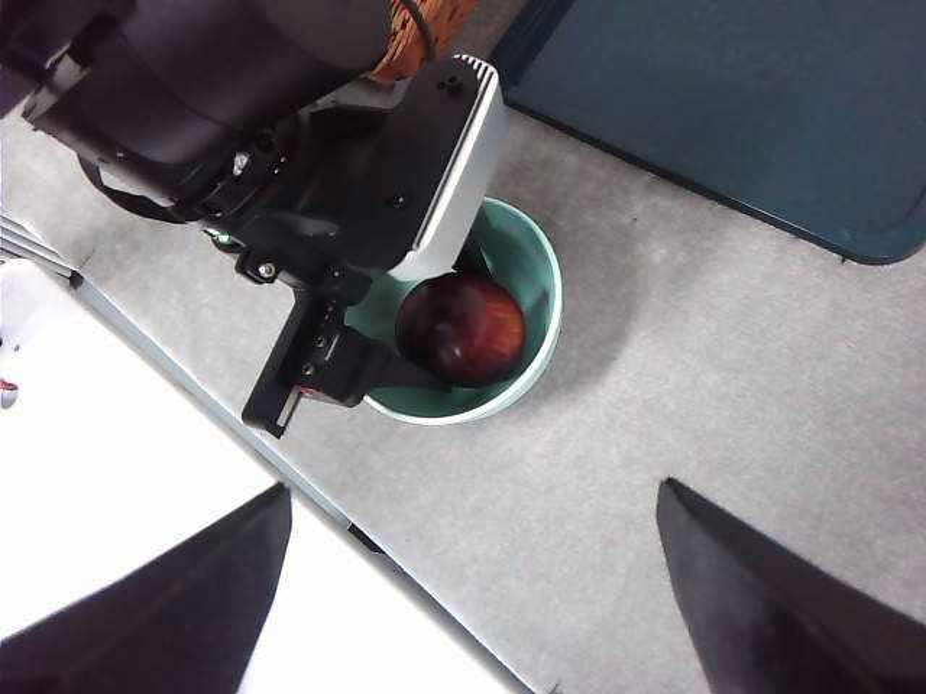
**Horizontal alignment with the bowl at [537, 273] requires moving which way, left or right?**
right

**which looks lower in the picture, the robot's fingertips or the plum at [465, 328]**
The robot's fingertips.

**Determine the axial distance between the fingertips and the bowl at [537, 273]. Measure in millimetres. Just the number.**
221

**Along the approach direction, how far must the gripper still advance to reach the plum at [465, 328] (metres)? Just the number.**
0.188

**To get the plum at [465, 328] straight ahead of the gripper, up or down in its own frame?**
down

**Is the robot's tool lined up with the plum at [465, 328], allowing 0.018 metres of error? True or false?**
False.

